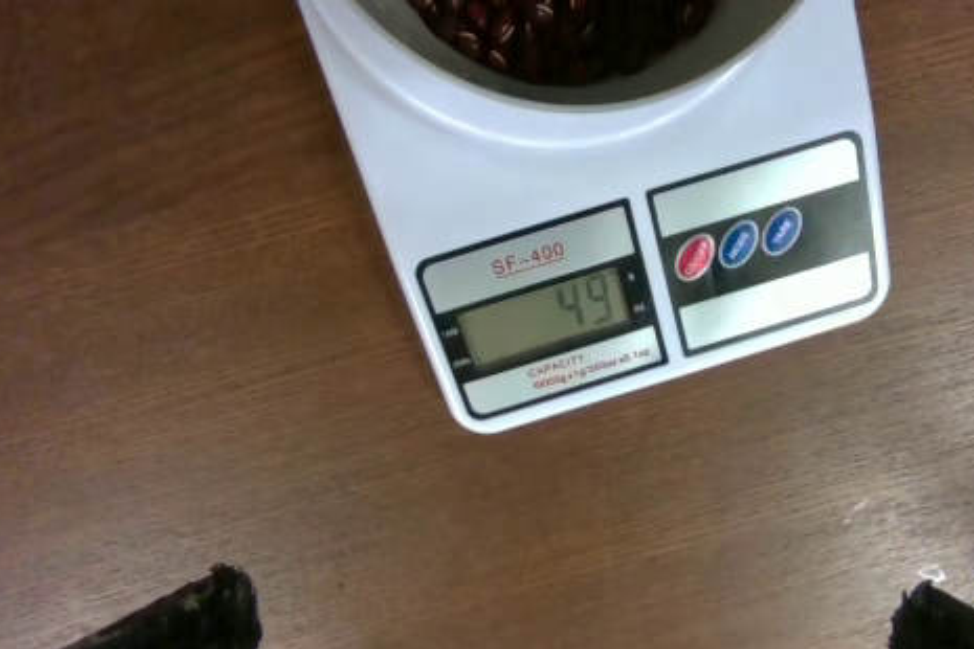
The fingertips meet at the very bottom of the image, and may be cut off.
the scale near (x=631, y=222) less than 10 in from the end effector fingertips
yes
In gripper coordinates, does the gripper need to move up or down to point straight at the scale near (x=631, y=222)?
up
